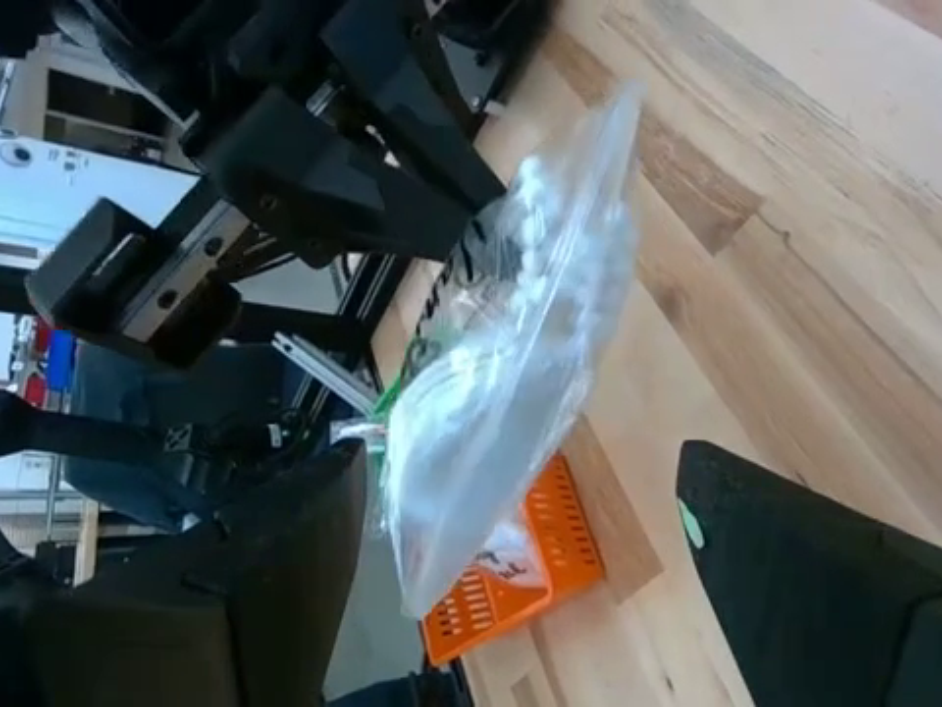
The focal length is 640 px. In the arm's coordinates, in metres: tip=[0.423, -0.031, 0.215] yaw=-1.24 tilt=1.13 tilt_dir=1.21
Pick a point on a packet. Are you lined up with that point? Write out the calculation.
Packet: pixel (521, 336)
Where the gripper would land if lowered straight down: (525, 464)
Offset right in the picture ≈ 0.011 m
Offset up in the picture ≈ 0.019 m
Picture right, in the arm's axes = (cos(yaw), sin(yaw)) = (cos(-1.24), sin(-1.24)) = (0.325, -0.946)
Picture up, in the arm's axes = (-sin(yaw), cos(yaw)) = (0.946, 0.325)
Move = offset right × picture right + offset up × picture up = 0.011 × (0.325, -0.946) + 0.019 × (0.946, 0.325) = (0.022, -0.004) m
New position = tip + move = (0.423, -0.031) + (0.022, -0.004) = (0.445, -0.035) m
Distance to move = √(0.022² + (-0.004)²) = 0.022 m
Lined up (within 0.02 m)? 0.022 ≥ 0.02, so no
